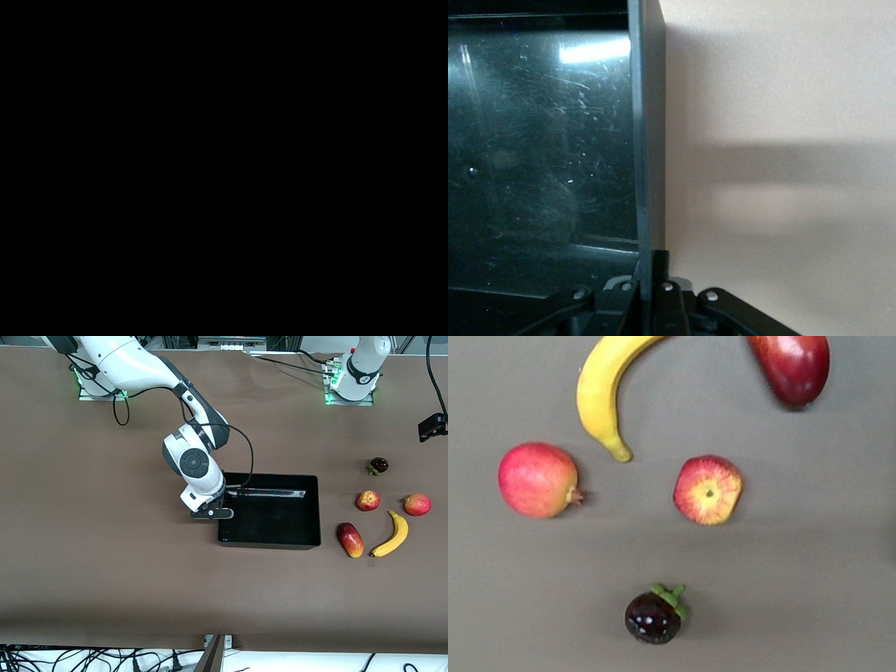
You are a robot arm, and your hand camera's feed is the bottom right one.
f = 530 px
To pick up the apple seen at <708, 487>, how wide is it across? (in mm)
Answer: Maybe 63 mm.
